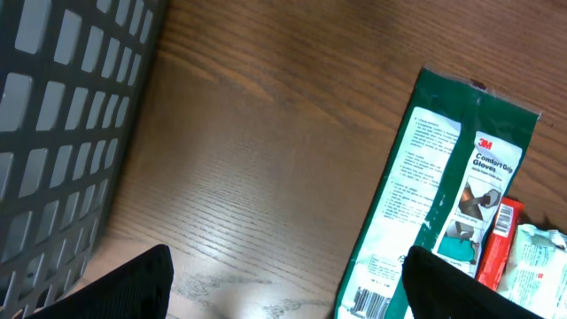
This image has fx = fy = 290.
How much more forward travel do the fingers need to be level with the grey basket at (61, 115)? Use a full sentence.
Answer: Along the gripper's pointing direction, the grey basket at (61, 115) lies ahead of the fingertips by 8.2 cm.
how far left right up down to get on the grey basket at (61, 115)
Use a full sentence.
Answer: In the wrist camera view, aligning the jaws with the grey basket at (61, 115) takes a move of 12.4 cm left and 2.4 cm up.
